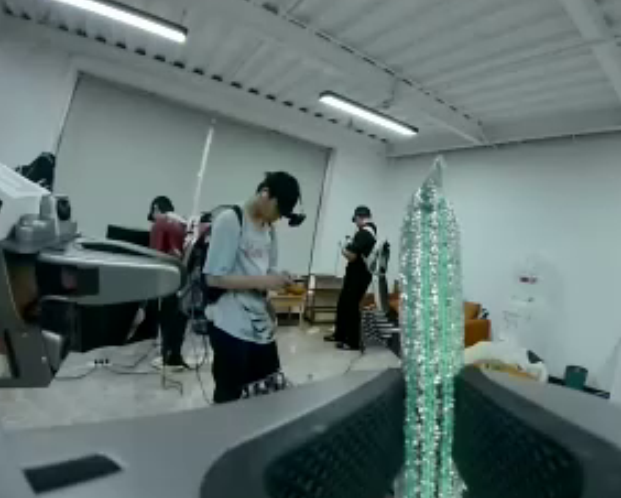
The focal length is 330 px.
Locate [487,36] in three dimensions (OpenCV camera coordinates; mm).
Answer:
(1170, -1551, 1866)

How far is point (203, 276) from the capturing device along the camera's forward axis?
167.6 cm

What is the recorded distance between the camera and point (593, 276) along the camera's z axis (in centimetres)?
241.9

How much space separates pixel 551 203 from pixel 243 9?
3.442 m

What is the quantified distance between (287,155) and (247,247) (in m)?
3.397

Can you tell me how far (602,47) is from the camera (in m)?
1.283

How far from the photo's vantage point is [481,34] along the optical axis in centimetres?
187.8

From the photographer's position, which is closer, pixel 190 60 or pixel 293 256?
pixel 190 60

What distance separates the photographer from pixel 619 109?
6.620 ft

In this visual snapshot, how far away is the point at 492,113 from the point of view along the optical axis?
3.088 metres

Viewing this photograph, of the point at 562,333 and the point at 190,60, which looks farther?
the point at 190,60

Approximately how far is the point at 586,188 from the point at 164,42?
472.3 cm

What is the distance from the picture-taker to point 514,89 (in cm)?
244.8

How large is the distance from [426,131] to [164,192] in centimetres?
353.5

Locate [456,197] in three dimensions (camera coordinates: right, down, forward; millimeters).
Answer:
(1899, -678, 4073)

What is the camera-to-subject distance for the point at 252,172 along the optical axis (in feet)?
15.408

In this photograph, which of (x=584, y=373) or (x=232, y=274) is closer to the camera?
(x=232, y=274)

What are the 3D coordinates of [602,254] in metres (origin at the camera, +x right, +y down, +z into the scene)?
(2.705, 0.127, 2.349)

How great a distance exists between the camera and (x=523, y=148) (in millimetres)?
3211

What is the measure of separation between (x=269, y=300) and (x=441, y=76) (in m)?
2.450

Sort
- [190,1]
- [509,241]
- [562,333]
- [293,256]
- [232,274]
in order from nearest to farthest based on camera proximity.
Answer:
[232,274] → [190,1] → [562,333] → [509,241] → [293,256]

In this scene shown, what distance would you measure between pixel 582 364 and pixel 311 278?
3.747m

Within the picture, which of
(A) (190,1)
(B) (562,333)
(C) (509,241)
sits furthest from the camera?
(C) (509,241)
